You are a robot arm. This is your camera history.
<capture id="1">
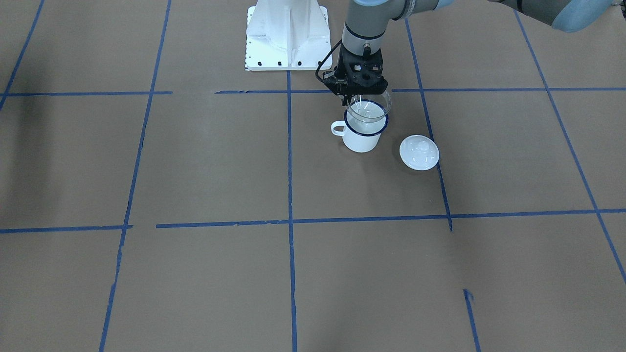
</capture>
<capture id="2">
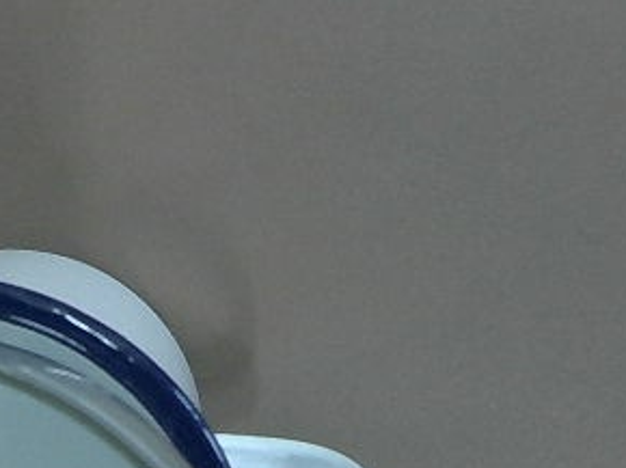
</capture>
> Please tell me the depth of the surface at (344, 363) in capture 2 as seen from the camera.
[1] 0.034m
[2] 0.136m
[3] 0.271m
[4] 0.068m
[3]
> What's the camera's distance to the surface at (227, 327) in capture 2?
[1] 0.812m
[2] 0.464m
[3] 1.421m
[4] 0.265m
[4]
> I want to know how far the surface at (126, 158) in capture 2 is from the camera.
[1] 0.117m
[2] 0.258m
[2]
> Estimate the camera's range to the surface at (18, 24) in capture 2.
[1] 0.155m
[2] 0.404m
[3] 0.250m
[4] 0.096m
[3]
